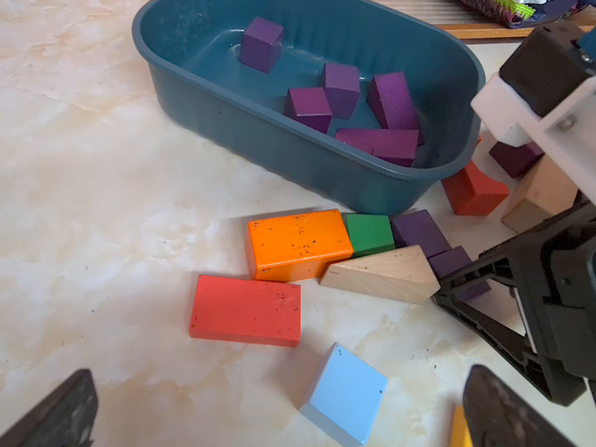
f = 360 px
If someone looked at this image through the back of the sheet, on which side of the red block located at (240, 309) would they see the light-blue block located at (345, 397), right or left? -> Left
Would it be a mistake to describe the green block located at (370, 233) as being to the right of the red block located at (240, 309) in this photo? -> No
